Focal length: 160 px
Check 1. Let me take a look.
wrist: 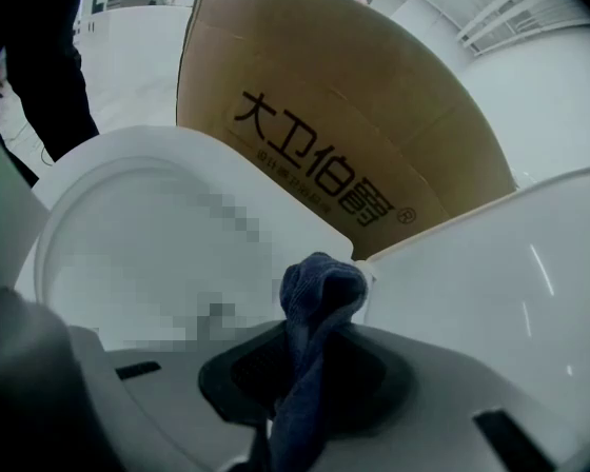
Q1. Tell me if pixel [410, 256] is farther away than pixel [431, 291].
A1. Yes

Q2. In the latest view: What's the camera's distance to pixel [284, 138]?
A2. Around 0.272 m

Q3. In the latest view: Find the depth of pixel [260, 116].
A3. Around 0.260 m

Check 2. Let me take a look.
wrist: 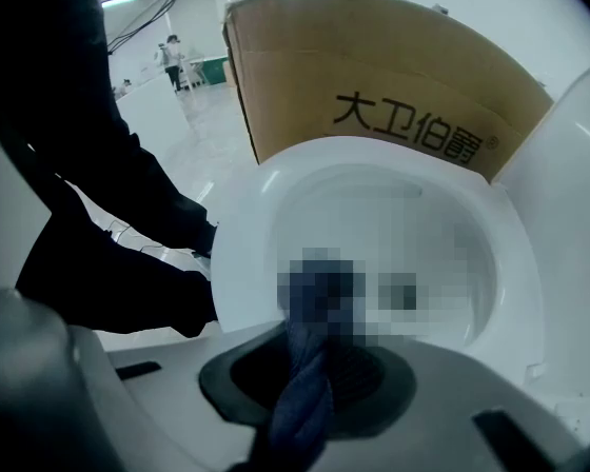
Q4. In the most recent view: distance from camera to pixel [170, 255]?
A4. Around 0.690 m

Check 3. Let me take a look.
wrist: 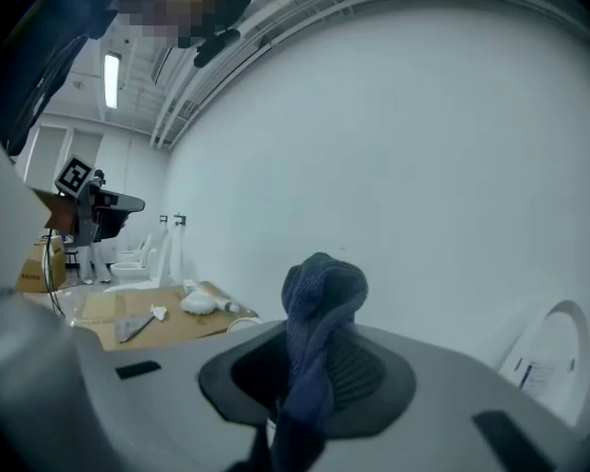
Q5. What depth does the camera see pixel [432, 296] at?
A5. Around 0.321 m

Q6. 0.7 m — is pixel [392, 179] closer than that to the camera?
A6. Yes

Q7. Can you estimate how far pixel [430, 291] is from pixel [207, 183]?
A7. Around 1.542 m

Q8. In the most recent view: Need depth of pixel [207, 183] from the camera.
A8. Around 1.232 m

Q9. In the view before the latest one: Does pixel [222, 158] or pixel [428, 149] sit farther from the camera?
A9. Pixel [222, 158]

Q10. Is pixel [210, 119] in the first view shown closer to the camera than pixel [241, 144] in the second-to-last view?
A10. Yes

